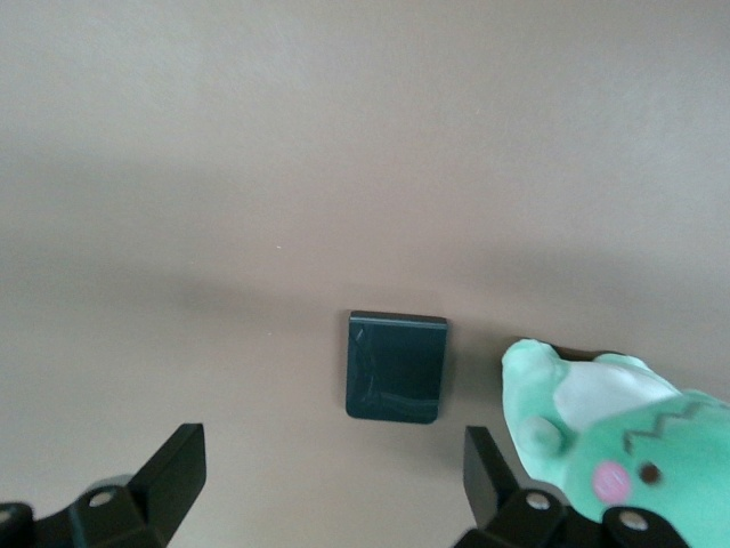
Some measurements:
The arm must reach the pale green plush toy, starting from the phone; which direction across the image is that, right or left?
right
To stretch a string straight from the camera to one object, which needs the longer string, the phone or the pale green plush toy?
the phone
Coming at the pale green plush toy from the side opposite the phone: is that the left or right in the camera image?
right
